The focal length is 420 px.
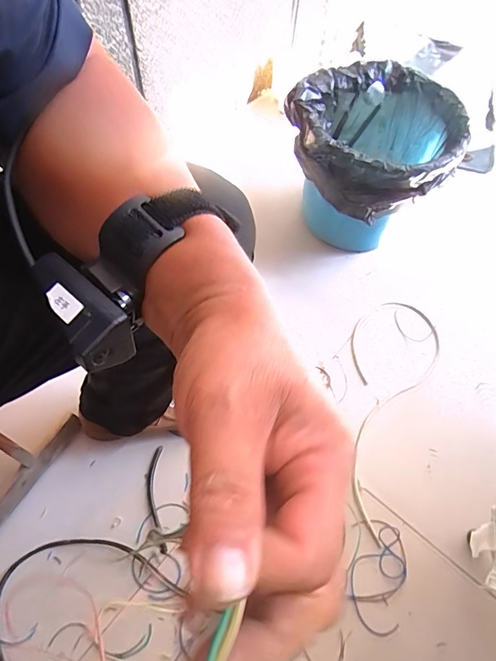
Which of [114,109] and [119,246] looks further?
[114,109]

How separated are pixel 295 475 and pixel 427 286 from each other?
3.519ft

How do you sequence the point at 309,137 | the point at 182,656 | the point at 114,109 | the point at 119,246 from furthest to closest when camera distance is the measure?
the point at 309,137 > the point at 182,656 > the point at 114,109 > the point at 119,246

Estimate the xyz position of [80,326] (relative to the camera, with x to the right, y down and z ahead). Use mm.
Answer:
(-86, -2, 216)

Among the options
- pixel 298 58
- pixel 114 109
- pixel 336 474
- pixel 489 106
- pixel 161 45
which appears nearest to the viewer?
pixel 336 474

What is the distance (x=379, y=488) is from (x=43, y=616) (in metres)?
0.510

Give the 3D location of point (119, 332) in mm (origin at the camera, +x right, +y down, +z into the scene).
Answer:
(-66, 1, 217)

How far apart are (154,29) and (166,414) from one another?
27.66 inches

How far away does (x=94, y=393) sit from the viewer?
1.871ft

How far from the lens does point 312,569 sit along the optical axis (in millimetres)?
137

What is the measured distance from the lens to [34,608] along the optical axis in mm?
567

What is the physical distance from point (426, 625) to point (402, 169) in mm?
648

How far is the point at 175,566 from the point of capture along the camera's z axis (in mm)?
598

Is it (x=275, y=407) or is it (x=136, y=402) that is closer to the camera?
(x=275, y=407)

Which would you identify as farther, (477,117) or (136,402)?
(477,117)

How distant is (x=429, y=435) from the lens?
0.694 m

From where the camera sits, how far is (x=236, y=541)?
12.6 cm

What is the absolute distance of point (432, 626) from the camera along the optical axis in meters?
0.572

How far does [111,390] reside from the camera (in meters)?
0.551

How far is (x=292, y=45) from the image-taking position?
3.899 ft

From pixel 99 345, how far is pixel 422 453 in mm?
623

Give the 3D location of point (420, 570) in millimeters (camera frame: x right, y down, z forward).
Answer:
(245, 340, 599)

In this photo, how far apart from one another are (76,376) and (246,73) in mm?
841
